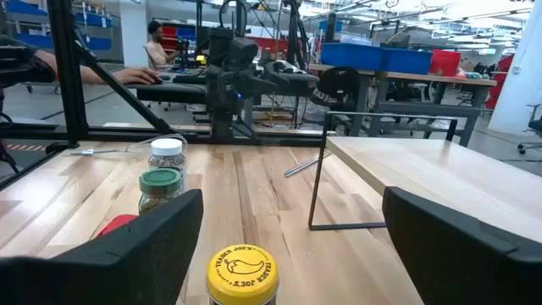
Find the left/right offset of the yellow-capped jar @ (243,275) relative to the tips of the gripper. Answer in cm. Answer: 2.7 cm left
Would moving the gripper 2 cm in its pointing direction leave it still before the yellow-capped jar @ (243,275)? Reply YES or NO. Answer: YES
Along the gripper frame's vertical axis, how far is the yellow-capped jar @ (243,275) from where the gripper points (cm)? Answer: 8.3 cm down
